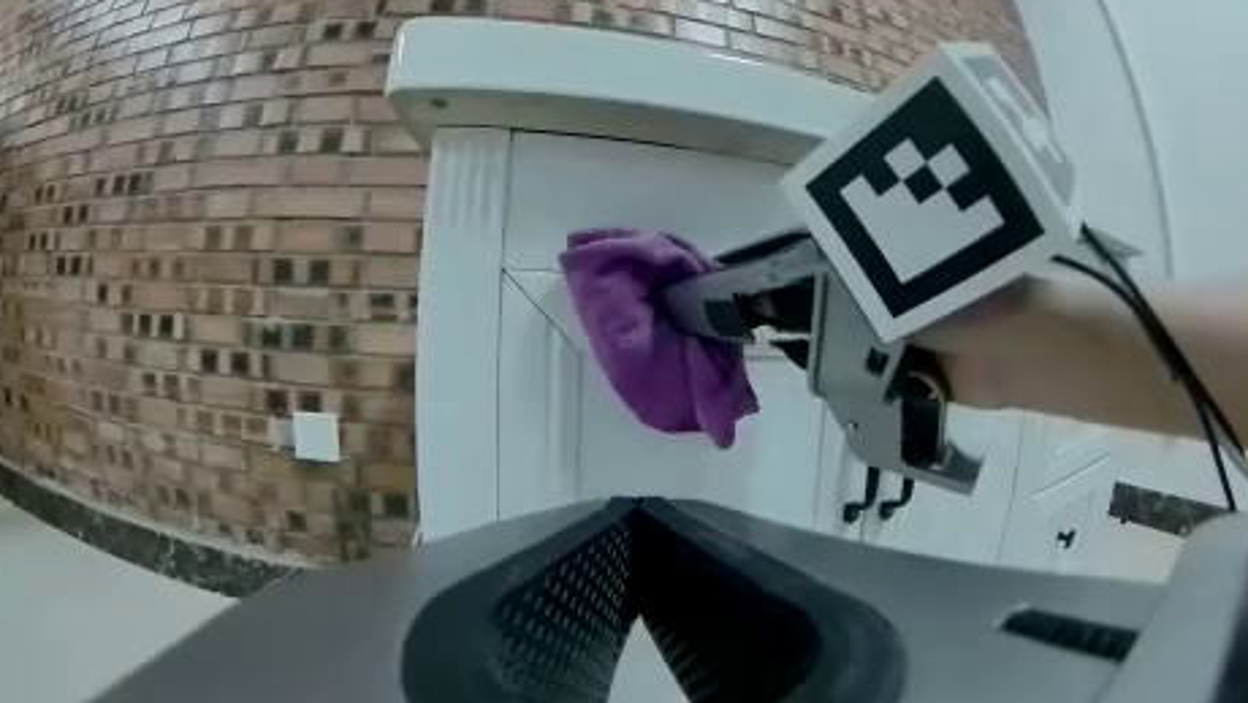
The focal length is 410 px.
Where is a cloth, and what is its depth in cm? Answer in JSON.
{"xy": [649, 329], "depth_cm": 21.7}
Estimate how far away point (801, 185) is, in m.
0.119
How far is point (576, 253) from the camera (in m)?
0.213
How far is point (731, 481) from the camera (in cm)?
27.0
